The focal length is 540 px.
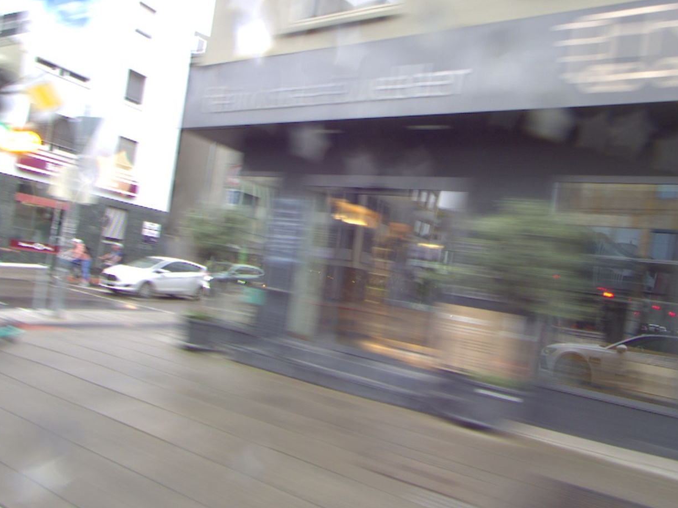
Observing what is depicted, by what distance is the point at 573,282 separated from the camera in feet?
18.0

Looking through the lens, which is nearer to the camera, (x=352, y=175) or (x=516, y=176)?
(x=516, y=176)

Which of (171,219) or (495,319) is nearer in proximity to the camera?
(495,319)

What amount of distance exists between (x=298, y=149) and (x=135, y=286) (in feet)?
38.6

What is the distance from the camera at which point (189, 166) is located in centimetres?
3345

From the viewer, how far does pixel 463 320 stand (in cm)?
674

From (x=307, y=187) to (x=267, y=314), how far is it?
6.66ft

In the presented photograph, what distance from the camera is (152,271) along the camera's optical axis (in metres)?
19.0

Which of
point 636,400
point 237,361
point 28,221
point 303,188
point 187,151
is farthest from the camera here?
point 187,151

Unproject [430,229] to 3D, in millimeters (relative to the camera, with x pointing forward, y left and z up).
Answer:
(15374, -2581, 659)

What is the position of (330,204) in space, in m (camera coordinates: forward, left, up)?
(10.48, 0.16, 0.90)

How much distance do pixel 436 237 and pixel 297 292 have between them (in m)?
8.27

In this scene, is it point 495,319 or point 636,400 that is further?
point 495,319

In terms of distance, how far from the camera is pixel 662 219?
28.6ft

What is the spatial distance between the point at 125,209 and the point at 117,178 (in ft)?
4.99

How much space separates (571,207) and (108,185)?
24.7 meters

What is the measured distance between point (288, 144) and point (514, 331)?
16.0ft

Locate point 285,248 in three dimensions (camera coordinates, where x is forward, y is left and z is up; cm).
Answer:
(863, 83, 7)

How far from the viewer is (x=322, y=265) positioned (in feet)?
33.9

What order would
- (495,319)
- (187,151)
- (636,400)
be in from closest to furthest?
(636,400) < (495,319) < (187,151)

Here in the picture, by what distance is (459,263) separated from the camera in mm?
6832

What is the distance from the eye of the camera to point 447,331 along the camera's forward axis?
683 cm

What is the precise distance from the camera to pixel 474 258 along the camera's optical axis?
636 centimetres
